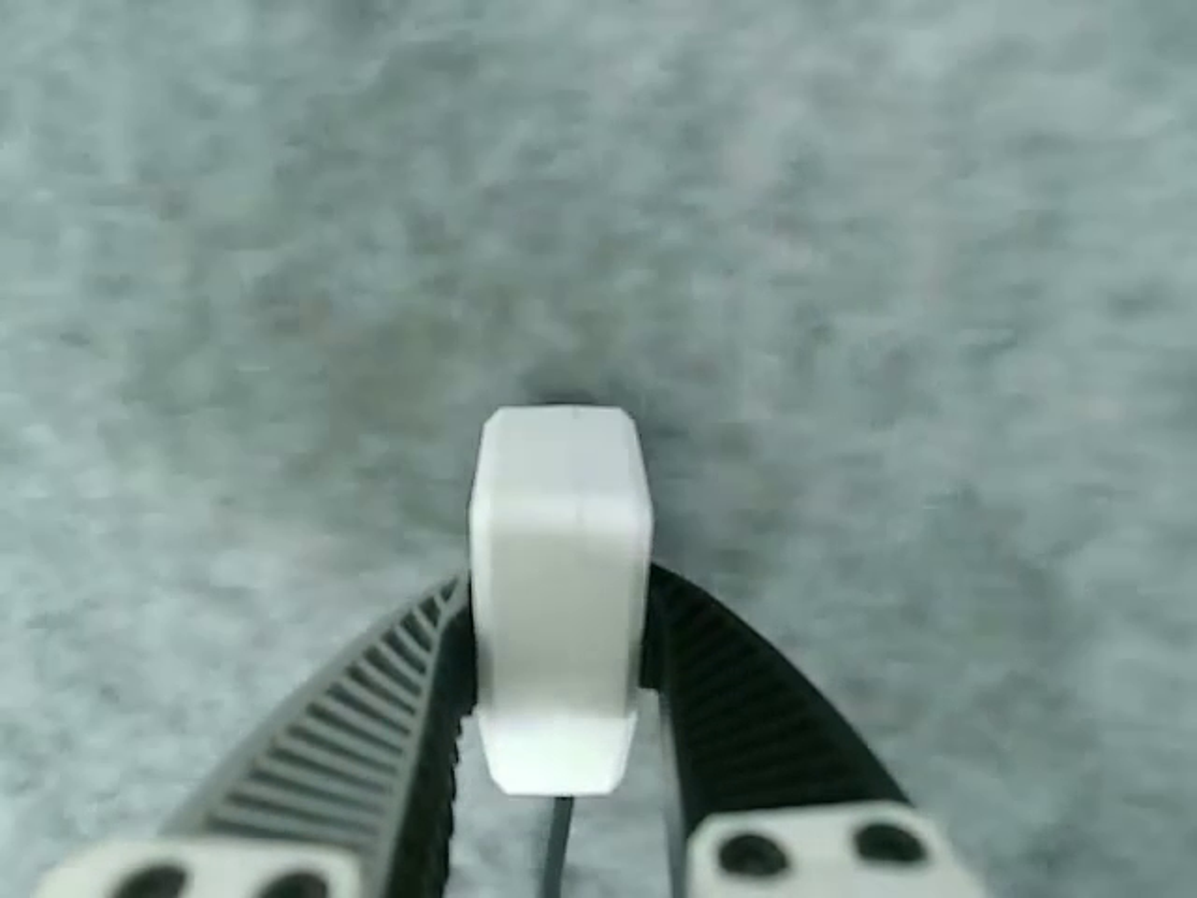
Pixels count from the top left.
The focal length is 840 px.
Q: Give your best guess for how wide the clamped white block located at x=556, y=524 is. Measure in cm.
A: 2.2
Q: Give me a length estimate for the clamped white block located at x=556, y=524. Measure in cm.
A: 5.7
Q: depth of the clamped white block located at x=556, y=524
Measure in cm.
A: 10.1
